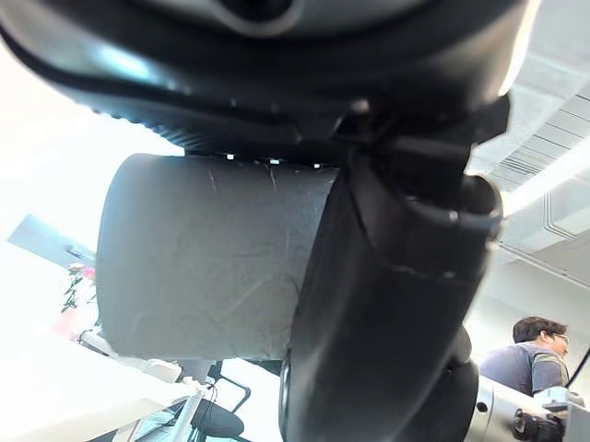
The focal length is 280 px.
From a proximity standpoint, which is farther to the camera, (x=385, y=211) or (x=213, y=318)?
(x=213, y=318)

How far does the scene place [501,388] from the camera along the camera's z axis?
0.172 m

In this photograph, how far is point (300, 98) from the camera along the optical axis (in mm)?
49

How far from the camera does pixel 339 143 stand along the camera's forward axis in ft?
0.205

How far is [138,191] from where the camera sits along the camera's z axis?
7.0 centimetres

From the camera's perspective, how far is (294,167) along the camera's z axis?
0.253 ft

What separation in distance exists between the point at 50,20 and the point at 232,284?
57 millimetres

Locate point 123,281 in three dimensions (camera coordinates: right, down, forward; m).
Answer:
(-0.045, 0.012, 0.069)

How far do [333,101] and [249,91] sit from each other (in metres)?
0.015

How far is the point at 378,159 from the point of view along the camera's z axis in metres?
0.053

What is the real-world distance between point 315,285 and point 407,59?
4.7cm

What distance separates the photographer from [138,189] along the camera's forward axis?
7.0 centimetres

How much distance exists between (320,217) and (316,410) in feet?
0.145

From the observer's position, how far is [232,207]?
0.072 meters

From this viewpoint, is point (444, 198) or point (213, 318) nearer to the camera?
point (444, 198)

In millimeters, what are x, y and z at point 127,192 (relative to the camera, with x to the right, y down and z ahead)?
(-44, -10, 69)

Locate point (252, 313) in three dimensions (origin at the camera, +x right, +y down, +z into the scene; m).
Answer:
(-0.014, 0.021, 0.073)

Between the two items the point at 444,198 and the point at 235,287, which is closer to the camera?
the point at 444,198

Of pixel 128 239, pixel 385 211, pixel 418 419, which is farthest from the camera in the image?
pixel 418 419

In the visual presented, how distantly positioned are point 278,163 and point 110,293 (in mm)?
53

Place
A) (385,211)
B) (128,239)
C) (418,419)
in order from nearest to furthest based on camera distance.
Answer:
(385,211) < (128,239) < (418,419)

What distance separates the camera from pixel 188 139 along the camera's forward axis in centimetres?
6.7

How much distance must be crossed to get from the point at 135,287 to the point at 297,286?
0.130 ft
